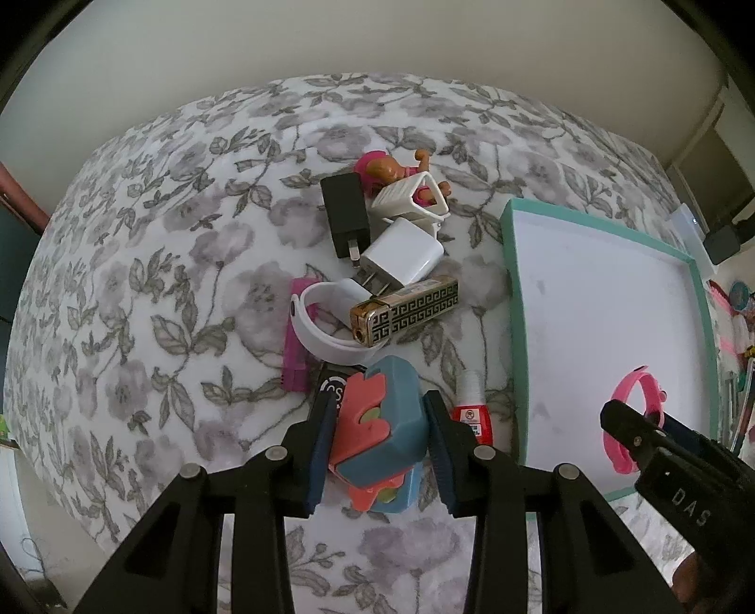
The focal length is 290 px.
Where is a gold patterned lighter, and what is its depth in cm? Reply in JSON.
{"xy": [406, 310], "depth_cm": 16.4}
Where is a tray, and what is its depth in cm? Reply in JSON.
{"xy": [515, 307], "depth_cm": 18.3}
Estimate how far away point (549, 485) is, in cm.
6.3
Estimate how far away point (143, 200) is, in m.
0.255
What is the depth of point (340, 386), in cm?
16.1
